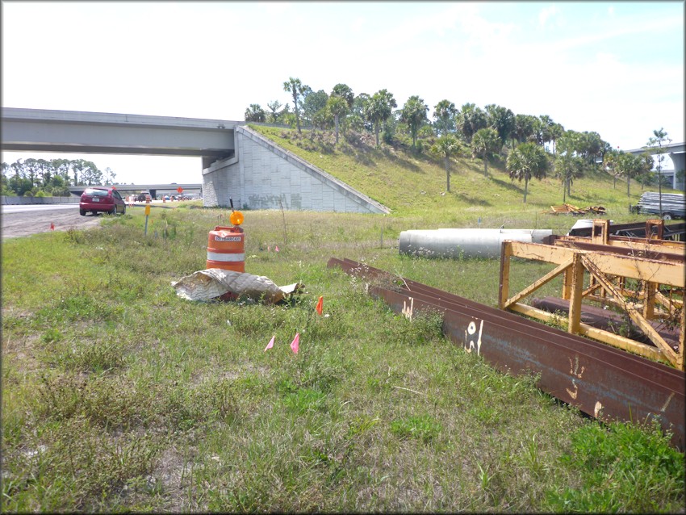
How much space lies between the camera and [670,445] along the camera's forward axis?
3.22 m

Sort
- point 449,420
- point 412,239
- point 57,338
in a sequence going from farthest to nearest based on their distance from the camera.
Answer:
point 412,239, point 57,338, point 449,420

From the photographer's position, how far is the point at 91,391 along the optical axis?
382cm

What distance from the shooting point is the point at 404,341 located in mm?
5879

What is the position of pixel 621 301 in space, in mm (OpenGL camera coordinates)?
(2933, -464, -5035)

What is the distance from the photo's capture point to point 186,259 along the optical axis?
36.4 ft

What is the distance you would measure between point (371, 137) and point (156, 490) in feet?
243

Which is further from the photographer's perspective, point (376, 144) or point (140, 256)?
point (376, 144)

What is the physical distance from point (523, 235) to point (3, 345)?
38.5 feet

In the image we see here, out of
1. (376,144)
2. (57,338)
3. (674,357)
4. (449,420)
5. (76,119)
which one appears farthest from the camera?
(376,144)

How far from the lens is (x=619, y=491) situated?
2.83 metres

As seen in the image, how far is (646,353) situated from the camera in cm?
516

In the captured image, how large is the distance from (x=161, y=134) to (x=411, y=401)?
49531mm

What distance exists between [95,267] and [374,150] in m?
60.5

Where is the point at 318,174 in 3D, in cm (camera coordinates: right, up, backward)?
(-242, 814, -4694)

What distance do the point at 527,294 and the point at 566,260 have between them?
0.88m

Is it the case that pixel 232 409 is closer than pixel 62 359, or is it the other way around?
pixel 232 409

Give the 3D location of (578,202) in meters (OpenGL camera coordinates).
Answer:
(10.48, 2.46, -21.25)

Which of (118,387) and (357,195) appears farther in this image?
(357,195)

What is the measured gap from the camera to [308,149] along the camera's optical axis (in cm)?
5928

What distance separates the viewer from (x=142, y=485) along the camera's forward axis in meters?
2.95

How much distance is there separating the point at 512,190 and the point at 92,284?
177ft

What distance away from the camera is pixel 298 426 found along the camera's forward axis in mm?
3600
